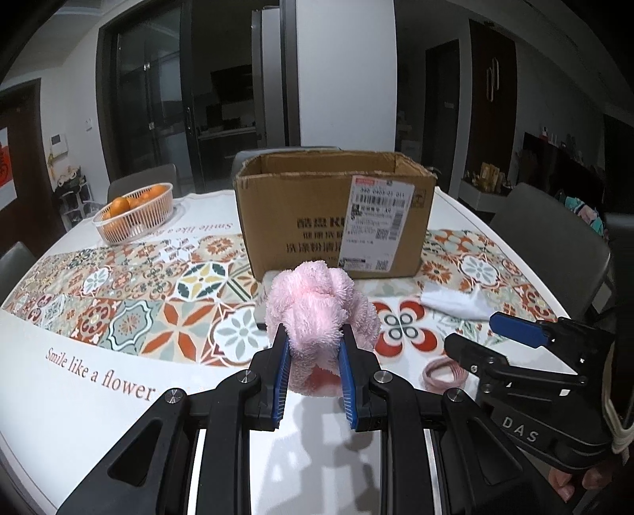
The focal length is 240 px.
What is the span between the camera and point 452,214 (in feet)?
1.744

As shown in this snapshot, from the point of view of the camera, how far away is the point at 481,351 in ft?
0.366

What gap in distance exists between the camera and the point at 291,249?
0.301 metres

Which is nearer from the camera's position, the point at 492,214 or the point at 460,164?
the point at 492,214

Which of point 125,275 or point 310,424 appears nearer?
point 310,424

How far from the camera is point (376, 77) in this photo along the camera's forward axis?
1074 millimetres

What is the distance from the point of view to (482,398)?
0.080 metres

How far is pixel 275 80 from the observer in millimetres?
1188

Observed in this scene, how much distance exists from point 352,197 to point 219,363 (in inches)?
9.10

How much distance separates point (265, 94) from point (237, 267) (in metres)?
1.490

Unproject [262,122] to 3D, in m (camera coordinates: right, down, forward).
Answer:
(-0.357, -1.027, 1.451)

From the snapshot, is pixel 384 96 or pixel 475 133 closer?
pixel 384 96

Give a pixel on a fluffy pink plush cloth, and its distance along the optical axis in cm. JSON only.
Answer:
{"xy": [321, 305], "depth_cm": 10.8}

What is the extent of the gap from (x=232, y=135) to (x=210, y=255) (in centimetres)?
324.4

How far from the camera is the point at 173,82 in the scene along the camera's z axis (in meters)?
1.094

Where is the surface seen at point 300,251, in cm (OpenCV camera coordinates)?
(-1.6, -2.3, 30.3)

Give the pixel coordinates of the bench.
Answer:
(79, 396)

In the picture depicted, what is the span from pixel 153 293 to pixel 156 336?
95 mm

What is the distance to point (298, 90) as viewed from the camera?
114.6cm
